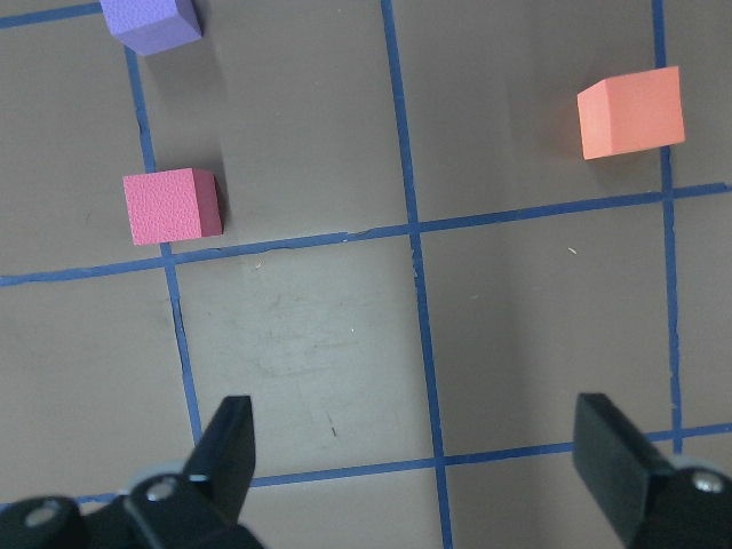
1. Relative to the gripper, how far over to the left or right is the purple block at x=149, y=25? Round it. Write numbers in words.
Left: twenty centimetres
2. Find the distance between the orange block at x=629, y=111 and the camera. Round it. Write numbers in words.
Forty-four centimetres
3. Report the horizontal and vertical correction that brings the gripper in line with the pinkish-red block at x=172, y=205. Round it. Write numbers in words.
Left: nineteen centimetres, up: three centimetres
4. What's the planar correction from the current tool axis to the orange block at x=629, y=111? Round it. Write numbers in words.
Right: nineteen centimetres, up: eleven centimetres
